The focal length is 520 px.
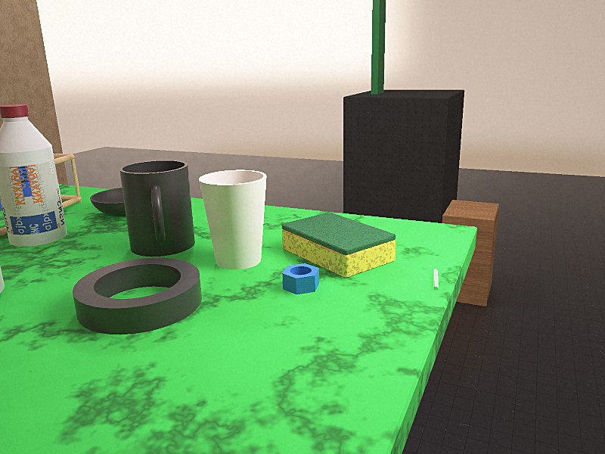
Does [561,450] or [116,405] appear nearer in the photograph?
[116,405]

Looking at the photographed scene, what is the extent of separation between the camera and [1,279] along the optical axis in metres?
0.496

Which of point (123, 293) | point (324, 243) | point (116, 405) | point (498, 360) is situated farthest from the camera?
point (498, 360)

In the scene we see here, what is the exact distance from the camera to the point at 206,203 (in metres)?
0.530

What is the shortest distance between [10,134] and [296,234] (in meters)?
0.355

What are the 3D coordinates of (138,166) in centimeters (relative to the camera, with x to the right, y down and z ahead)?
(-19.7, -7.3, 61.8)

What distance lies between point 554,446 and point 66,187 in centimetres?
135.9

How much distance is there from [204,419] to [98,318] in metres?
0.153

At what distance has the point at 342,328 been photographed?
0.425 m

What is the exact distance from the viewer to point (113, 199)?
2.569 feet

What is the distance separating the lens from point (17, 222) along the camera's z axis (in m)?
0.623

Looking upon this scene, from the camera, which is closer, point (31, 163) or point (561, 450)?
point (31, 163)

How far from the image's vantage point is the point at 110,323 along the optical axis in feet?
1.380

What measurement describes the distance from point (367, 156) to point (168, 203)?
236.0 cm

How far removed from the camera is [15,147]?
1.966 ft

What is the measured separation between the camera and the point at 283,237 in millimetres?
592

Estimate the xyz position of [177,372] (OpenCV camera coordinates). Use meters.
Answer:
(-0.090, 0.104, 0.370)
